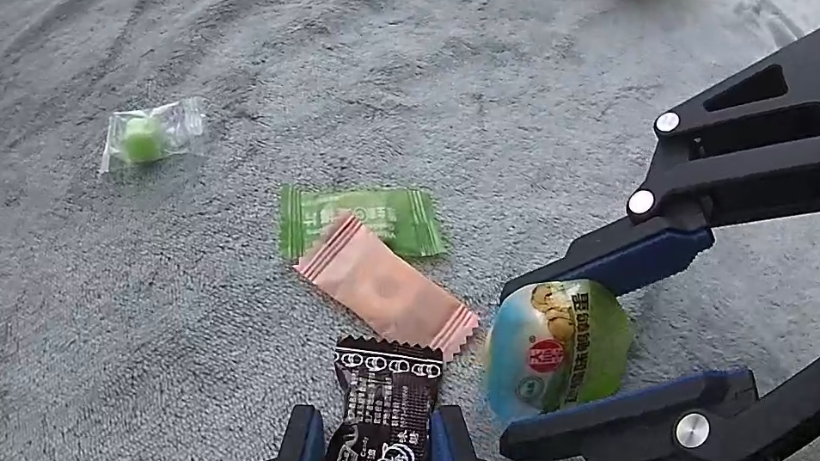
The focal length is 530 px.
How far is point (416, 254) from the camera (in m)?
0.150
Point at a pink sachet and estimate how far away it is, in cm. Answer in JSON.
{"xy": [351, 267], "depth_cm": 14.2}
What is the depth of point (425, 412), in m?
0.121
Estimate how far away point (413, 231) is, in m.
0.154
